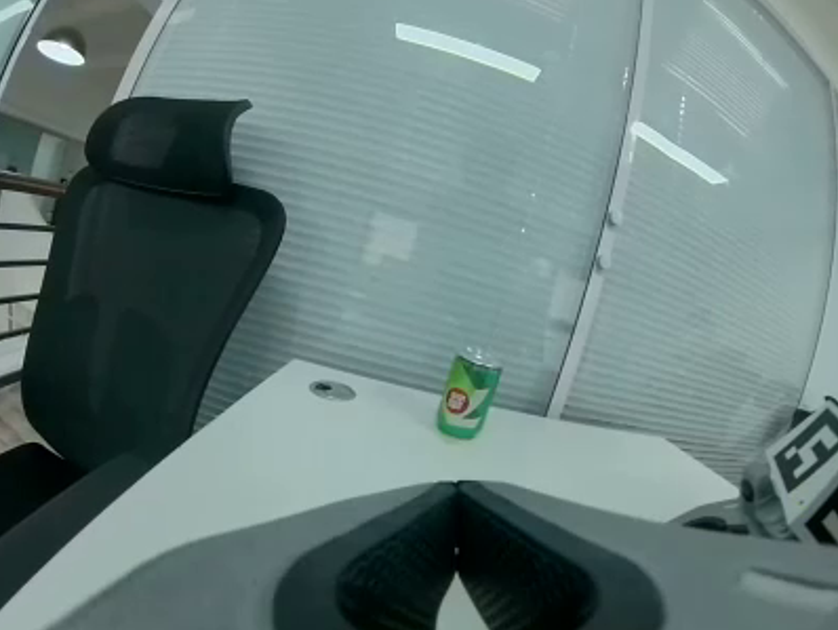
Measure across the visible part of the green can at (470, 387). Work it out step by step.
Actual span ≈ 11.2 cm
Opposite edges: (455, 434), (482, 352)
Apparent span = sqrt((482 - 455)^2 + (434 - 352)^2) = 86 px
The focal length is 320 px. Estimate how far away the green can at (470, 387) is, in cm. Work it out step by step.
Depth = focal length * actual span / apparent span = 320 * 11.2 / 86 = 41.7 cm
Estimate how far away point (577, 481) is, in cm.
37.3
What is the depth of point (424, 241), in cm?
56.6
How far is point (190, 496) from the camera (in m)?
0.17
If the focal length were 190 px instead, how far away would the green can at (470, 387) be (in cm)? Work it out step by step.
Depth = focal length * actual span / apparent span = 190 * 11.2 / 86 = 24.7 cm
